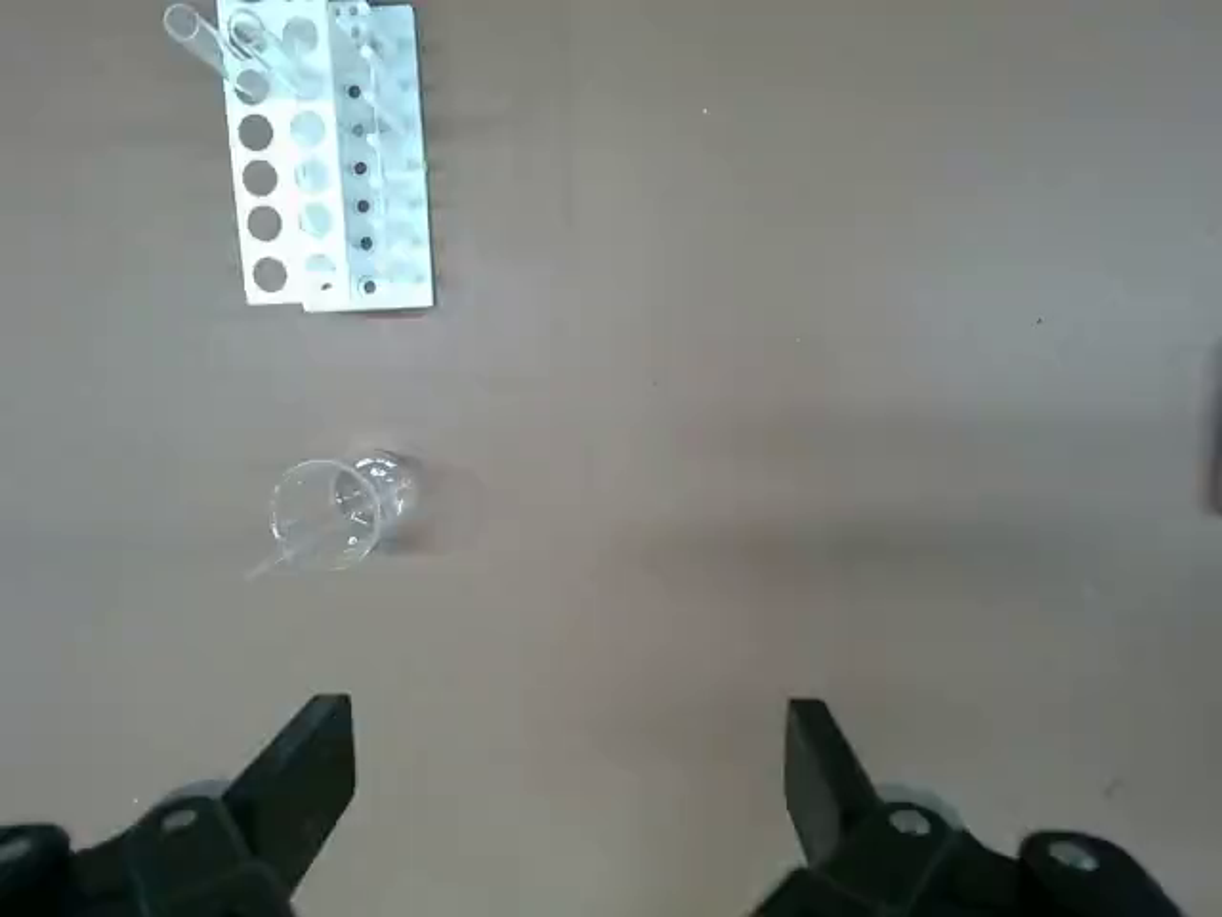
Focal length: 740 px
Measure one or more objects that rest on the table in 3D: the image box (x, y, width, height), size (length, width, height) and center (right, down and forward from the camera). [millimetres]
clear glass beaker: [265, 451, 153, 118], [129, 89, 41], [-221, 45, 586] mm

